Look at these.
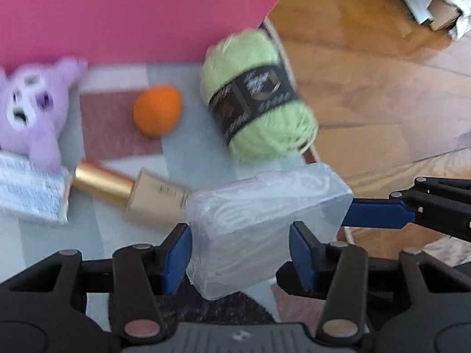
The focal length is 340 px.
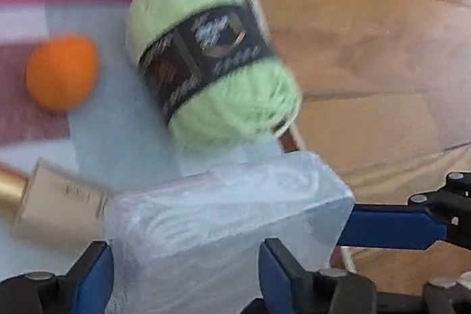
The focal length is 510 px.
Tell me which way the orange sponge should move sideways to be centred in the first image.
right
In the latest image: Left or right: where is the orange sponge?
left
